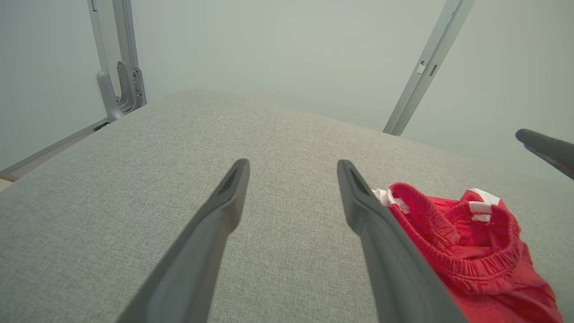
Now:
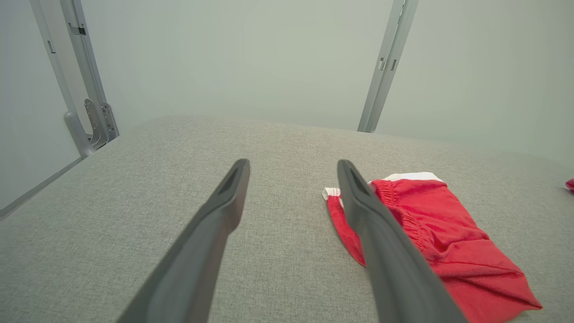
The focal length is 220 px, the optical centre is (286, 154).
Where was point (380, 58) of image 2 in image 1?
[420, 61]
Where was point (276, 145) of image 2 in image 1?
[307, 135]
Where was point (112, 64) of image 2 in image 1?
[149, 30]
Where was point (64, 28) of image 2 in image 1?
out of view
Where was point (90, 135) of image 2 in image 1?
[119, 98]
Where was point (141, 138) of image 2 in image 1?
[173, 108]
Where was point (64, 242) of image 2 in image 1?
[95, 199]
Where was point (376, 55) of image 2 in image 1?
[417, 57]
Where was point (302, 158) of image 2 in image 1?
[332, 152]
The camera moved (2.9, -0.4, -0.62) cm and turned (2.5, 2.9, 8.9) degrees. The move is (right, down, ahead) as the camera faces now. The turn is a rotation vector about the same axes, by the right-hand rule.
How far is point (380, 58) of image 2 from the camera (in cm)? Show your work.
Same point in image 1: (420, 61)
Lens distortion: small
With the camera's turn undone = (420, 61) rotated by (-2.5, -2.9, -8.9) degrees = (389, 57)
Disparity in x = 389 - 380 = 9 px, too small to triangulate
Depth: about 59.7 cm
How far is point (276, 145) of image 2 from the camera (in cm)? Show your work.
Same point in image 1: (307, 135)
Lens distortion: small
With the camera's turn undone = (307, 135) rotated by (-2.5, -2.9, -8.9) degrees = (293, 143)
Disparity in x = 293 - 276 = 17 px
Pixels from centre = 293 - 286 = 7 px
Depth = (focal length * move right - pixels from centre * move ahead) / disparity = (220 * 2.9 - 7 * (-0.62)) / 17 = (638 - (-4.34)) / 17 = 642.34 / 17 = 37.8 cm
